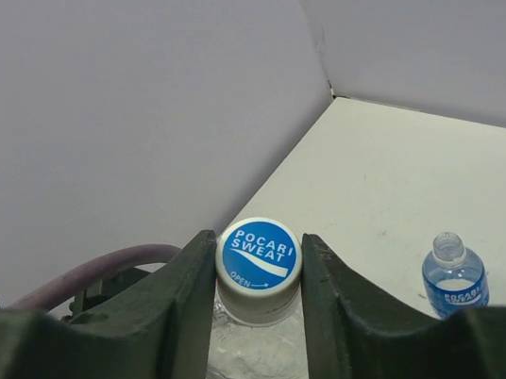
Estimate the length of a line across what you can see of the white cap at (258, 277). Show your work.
True size ~ 3.6 cm
Edges: (258, 217), (258, 324)
Size in the image = 324 - 217 = 107 px
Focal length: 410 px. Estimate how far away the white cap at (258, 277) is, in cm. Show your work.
Distance = focal length * true size / size in the image = 410 * 3.6 / 107 = 13.8 cm
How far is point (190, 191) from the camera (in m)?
0.748
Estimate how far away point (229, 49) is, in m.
0.720
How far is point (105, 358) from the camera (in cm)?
4.7
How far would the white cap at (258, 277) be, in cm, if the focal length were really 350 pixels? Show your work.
Distance = focal length * true size / size in the image = 350 * 3.6 / 107 = 11.8 cm
